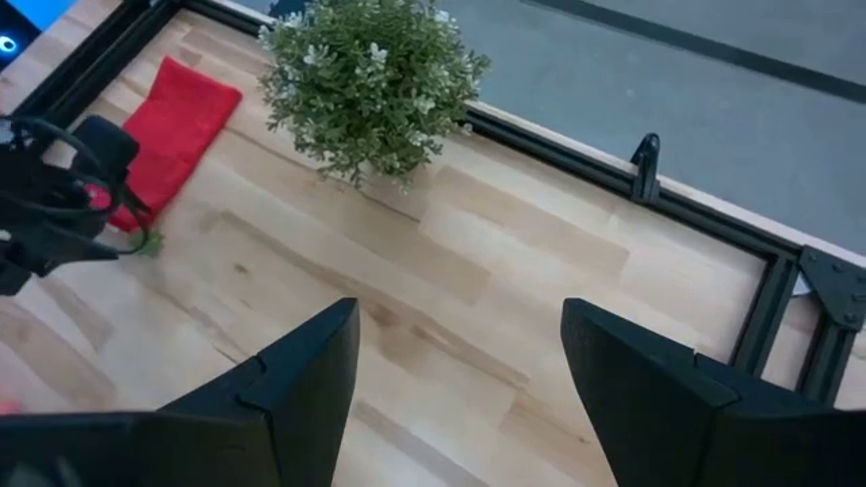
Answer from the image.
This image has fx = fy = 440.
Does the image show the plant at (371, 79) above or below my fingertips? Above.
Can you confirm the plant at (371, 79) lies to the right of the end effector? No
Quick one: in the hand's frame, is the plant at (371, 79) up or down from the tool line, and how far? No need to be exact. 6 cm up.
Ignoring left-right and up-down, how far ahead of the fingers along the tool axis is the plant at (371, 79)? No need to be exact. Roughly 27 cm.
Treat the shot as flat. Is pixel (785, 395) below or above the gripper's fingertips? Below.
